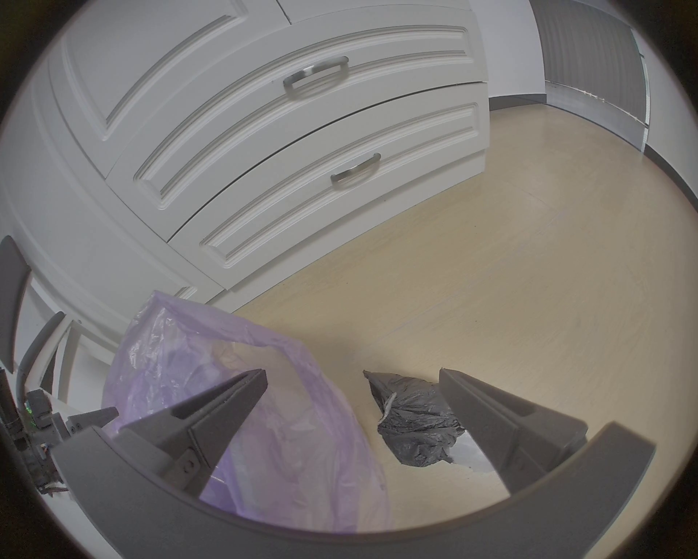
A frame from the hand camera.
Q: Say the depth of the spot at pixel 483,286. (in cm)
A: 28.7
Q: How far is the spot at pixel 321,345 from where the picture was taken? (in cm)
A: 34.2
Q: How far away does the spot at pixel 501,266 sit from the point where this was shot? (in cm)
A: 29.0
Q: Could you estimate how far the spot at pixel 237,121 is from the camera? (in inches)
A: 8.2
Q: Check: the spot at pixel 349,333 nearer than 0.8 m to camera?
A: Yes
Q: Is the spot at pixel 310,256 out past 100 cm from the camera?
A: No
